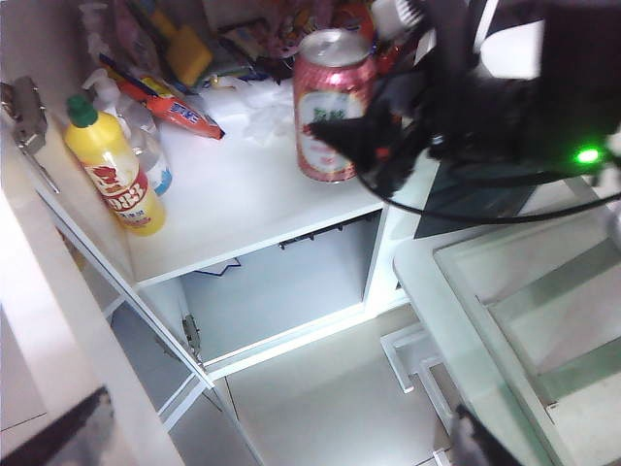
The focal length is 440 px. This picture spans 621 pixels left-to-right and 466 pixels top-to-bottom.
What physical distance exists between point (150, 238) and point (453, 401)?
2.457ft

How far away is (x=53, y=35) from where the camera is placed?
63.3 centimetres

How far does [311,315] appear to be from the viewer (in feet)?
3.531

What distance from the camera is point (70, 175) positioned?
510 mm

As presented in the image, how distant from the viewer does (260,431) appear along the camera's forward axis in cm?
100.5

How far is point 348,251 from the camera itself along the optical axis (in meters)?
1.164

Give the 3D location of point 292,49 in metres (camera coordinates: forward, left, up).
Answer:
(0.837, 0.050, 0.351)

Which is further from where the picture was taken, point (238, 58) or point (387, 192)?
point (238, 58)

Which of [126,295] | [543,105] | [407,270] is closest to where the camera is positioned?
[543,105]

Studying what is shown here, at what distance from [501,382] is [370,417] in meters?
0.438

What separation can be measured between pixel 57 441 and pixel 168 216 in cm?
68.0

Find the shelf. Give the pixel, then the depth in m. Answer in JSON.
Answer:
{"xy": [233, 204], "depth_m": 0.734}

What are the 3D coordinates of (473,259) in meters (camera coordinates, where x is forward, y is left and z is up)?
(0.756, -0.266, -0.044)

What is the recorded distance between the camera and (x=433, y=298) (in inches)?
28.87

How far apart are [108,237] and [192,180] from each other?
209 millimetres

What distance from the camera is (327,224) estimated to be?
2.379 feet

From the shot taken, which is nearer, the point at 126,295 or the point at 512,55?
the point at 512,55

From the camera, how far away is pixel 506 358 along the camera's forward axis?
656mm
